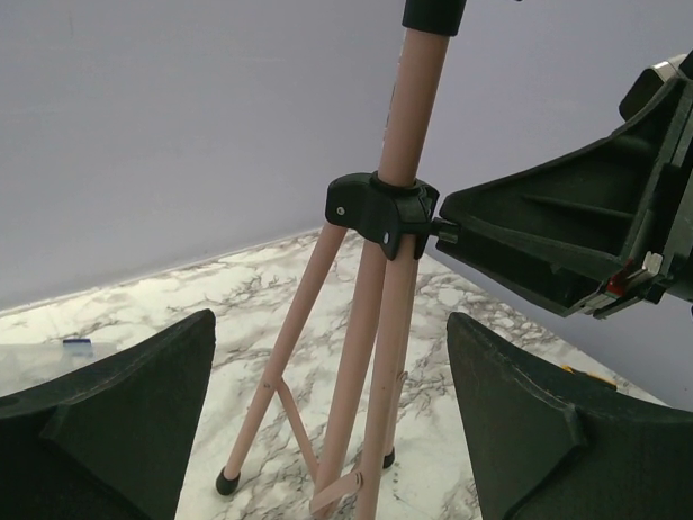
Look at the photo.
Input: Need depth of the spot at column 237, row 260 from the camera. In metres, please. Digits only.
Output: 0.724
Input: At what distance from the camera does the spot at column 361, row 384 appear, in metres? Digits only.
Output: 0.294
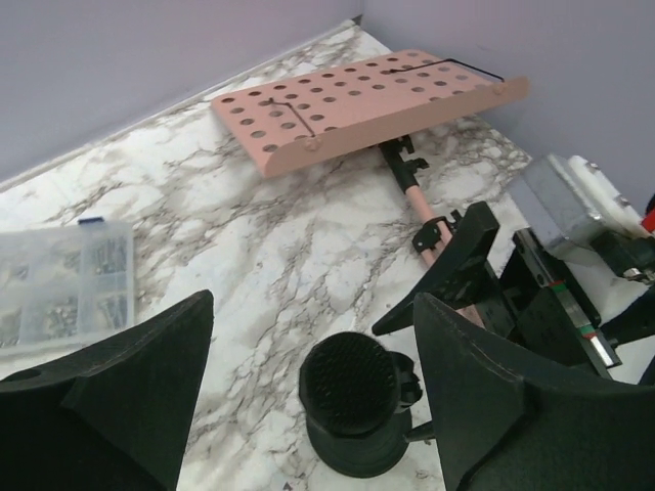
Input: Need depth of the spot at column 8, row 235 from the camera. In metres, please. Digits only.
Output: 0.432
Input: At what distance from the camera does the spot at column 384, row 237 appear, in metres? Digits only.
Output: 0.541
